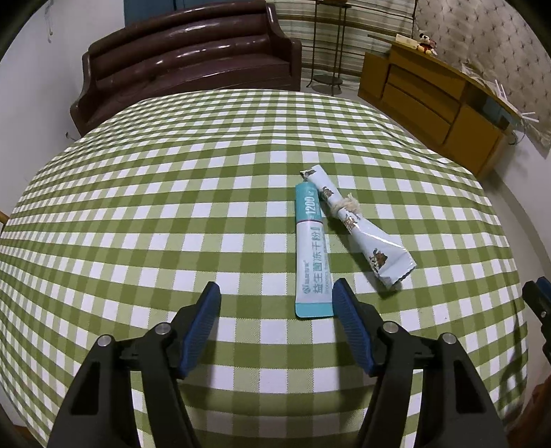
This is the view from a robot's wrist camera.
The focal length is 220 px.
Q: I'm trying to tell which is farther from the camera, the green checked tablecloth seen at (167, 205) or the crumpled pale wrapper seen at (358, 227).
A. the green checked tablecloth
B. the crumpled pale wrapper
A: A. the green checked tablecloth
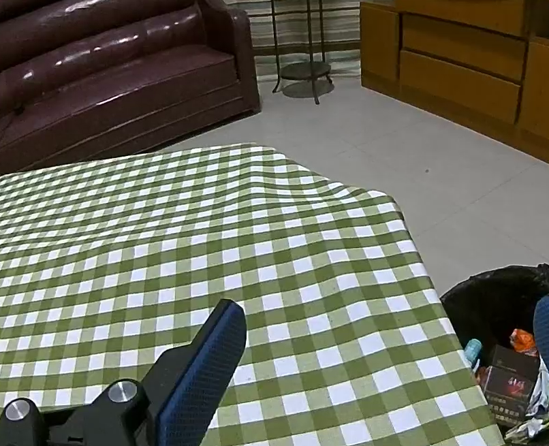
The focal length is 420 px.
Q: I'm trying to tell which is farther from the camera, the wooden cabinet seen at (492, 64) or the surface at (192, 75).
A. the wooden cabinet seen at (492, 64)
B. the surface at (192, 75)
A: B. the surface at (192, 75)
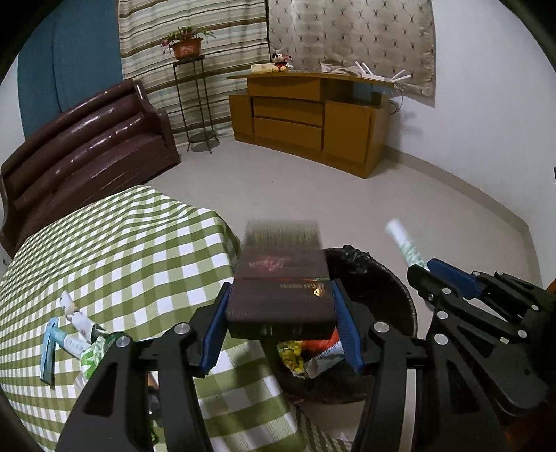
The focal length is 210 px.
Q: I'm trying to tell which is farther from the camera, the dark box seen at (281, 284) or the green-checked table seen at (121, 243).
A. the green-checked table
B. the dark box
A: A. the green-checked table
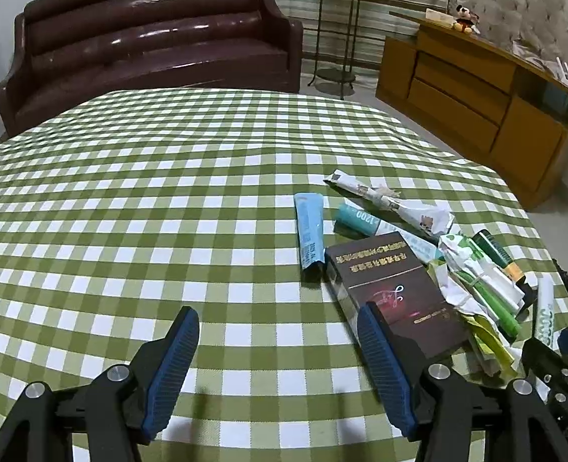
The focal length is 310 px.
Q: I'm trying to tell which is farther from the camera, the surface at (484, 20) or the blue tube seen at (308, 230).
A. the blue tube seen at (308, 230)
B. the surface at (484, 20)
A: B. the surface at (484, 20)
